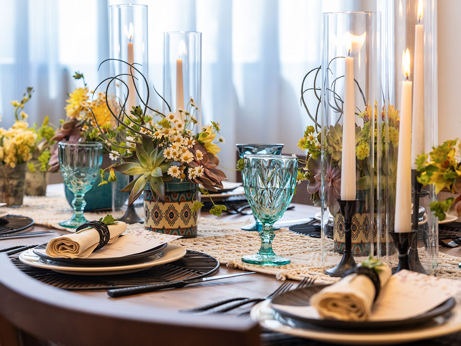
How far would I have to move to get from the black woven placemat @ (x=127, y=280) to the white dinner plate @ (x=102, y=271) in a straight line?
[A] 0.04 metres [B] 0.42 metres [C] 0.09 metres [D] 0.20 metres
A
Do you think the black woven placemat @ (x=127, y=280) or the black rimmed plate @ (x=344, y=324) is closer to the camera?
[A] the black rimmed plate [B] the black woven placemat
A
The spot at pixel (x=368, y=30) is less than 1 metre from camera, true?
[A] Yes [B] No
B
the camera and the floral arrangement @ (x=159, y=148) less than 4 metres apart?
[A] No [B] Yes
B
